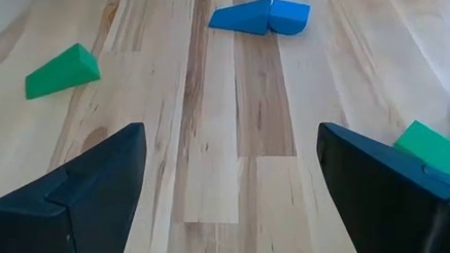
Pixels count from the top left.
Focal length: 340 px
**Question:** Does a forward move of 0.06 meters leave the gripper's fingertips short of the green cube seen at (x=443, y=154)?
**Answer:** yes

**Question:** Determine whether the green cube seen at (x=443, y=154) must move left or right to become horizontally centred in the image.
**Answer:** left

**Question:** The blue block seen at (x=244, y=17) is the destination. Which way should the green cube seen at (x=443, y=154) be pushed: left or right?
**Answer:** left

